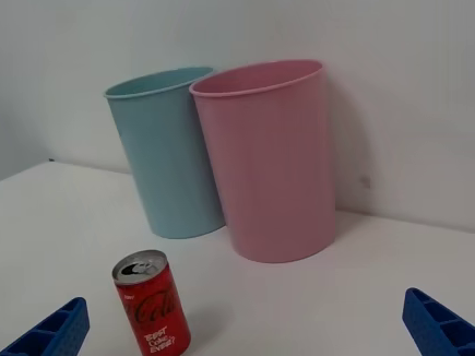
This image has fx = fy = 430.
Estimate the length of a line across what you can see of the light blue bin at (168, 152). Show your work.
Physical span ≈ 26.3 cm
Opposite edges: (158, 72), (170, 238)
Span in the image = sqrt((170 - 158)^2 + (238 - 72)^2) = 166 px
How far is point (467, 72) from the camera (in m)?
0.462
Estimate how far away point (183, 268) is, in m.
0.571
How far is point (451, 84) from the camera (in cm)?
47.6
